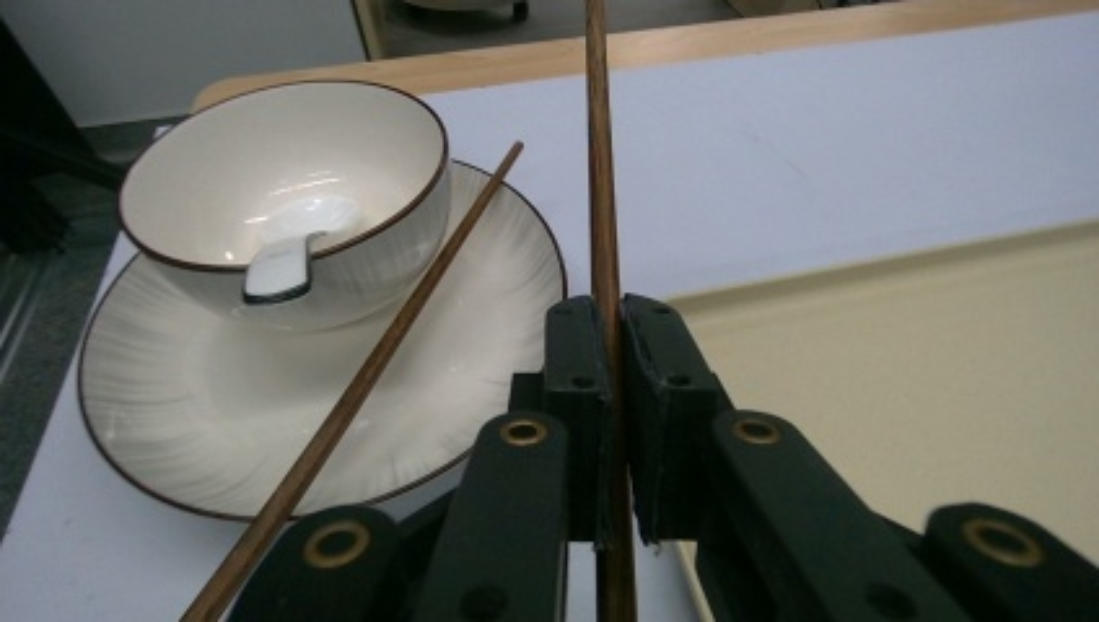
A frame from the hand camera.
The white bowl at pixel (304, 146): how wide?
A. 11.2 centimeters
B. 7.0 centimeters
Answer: A
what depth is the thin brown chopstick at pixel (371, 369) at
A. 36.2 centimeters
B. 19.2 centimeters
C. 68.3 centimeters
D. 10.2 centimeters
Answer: B
